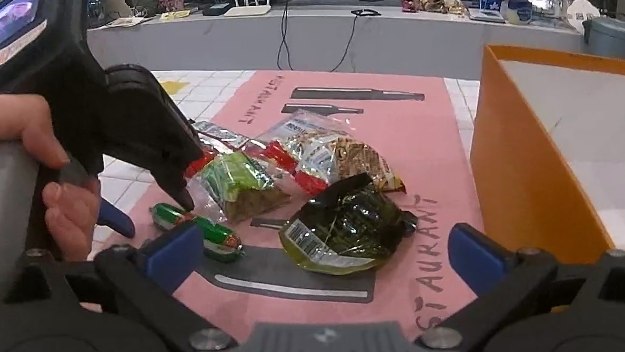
What displacement of the orange box seen at (x=585, y=148), in camera-frame left/right, up/down and forward/back, would make it coincide with the packet seen at (x=349, y=229)? (in metres)
=> Left by 0.243 m / down by 0.048 m / back by 0.075 m.
Is the packet narrower than 0.1 m or not?
=> Yes.
